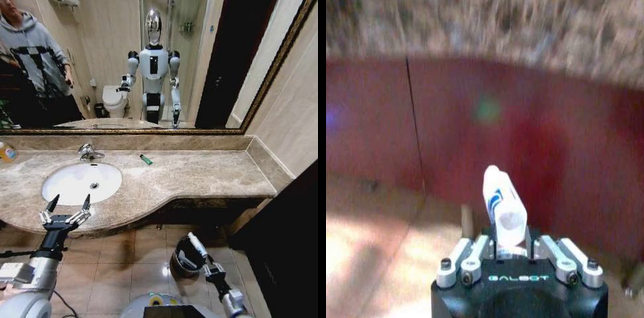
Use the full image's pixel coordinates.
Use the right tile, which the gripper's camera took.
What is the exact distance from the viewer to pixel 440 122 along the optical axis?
0.602 metres

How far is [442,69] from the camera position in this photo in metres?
0.528

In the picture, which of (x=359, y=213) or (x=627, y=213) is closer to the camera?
(x=627, y=213)

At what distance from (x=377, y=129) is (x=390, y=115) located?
0.236 feet

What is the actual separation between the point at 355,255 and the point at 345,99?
16.62 inches

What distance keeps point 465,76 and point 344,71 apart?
0.340m

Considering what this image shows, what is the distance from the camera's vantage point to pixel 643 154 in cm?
46.7

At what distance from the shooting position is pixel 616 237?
583 mm

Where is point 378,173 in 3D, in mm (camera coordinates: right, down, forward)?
(-361, 38, 766)

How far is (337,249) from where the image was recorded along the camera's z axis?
824 mm

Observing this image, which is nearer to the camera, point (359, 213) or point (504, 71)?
point (504, 71)

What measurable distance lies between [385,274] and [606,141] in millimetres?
755

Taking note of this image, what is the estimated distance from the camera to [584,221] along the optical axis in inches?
23.37

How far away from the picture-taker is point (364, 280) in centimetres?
75.6

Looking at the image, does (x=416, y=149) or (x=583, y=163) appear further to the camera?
(x=416, y=149)

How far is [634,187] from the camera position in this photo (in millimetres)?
506

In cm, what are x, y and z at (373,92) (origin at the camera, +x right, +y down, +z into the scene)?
(-30.2, -13.5, 61.7)
